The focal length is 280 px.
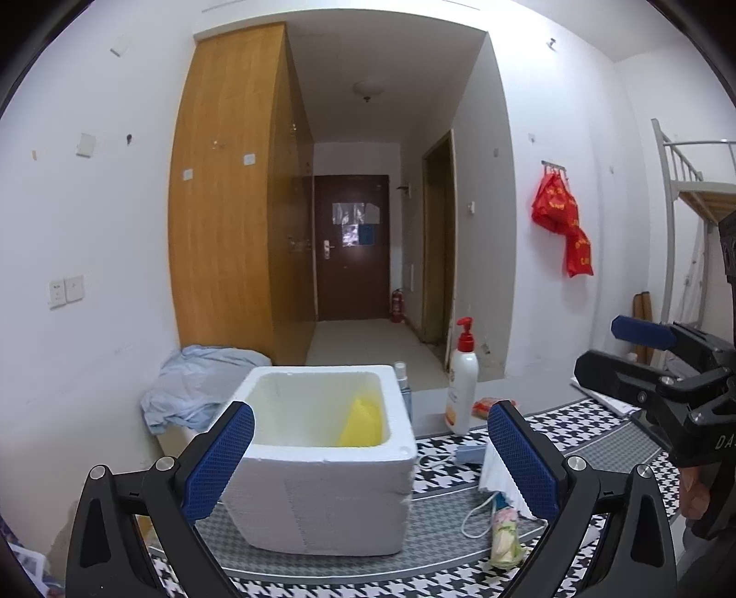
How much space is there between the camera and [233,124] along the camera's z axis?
1.084 metres

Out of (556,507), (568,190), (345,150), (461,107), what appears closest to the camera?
(556,507)

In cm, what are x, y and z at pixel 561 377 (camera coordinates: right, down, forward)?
(49.4, 14.9, 59.9)

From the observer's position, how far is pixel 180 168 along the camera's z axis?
110.0 cm

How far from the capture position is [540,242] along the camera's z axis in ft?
4.320

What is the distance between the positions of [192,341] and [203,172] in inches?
36.01

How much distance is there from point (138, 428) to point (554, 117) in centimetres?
277.3

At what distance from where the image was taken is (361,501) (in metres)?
0.199

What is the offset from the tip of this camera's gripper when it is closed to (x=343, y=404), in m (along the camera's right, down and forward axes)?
(-0.034, 0.071, 0.214)

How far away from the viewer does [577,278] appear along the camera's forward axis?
1397 millimetres

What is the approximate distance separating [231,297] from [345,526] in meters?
1.344

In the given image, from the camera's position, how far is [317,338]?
3236 mm

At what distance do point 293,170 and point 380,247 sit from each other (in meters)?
2.034

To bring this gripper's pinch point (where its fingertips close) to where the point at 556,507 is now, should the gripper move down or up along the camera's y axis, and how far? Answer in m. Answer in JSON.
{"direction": "down", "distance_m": 0.017}

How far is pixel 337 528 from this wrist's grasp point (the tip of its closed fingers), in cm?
17.9

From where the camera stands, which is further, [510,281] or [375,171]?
[375,171]

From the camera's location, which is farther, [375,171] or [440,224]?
[375,171]

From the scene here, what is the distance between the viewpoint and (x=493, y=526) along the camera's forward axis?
0.234 metres

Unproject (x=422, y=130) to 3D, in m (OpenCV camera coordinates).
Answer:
(0.565, -2.061, 2.558)

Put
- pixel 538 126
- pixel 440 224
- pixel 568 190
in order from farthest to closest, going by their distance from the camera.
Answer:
pixel 440 224
pixel 568 190
pixel 538 126

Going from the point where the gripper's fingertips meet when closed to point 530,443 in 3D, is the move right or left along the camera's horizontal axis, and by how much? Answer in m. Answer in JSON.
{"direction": "right", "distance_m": 0.053}

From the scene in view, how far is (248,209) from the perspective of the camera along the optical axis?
1222 millimetres

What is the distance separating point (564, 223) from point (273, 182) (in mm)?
1581

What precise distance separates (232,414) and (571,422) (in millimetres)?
573

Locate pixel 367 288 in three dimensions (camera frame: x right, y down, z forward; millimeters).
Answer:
(-41, -434, 3939)

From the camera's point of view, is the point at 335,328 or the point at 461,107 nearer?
the point at 461,107

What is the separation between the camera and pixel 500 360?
153.8cm
